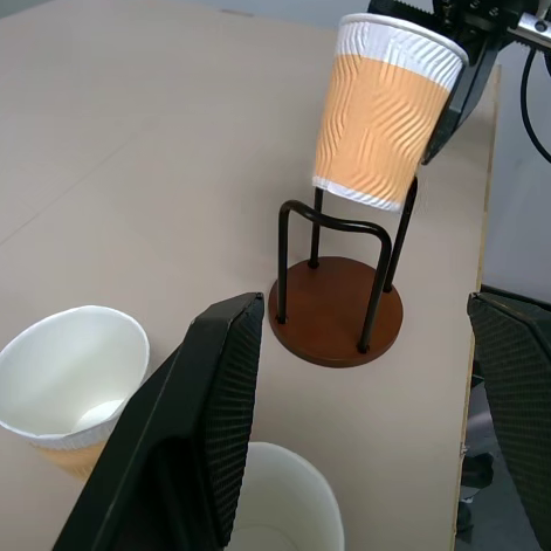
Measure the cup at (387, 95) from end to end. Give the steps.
True size ≈ 9.0 cm
Opposite edges: (355, 199), (410, 22)
Size in pixels = √((410 − 355)² + (199 − 22)²) = 185 px
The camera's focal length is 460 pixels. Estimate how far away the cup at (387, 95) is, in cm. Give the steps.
Distance from the camera = focal length × true size ÷ size in pixels = 460 × 9.0 ÷ 185 = 22.4 cm
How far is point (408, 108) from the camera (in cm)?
23.7
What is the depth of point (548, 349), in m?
0.072
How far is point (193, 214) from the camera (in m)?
0.445
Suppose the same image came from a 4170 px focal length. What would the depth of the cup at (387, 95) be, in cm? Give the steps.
Distance from the camera = focal length × true size ÷ size in pixels = 4170 × 9.0 ÷ 185 = 202.9 cm
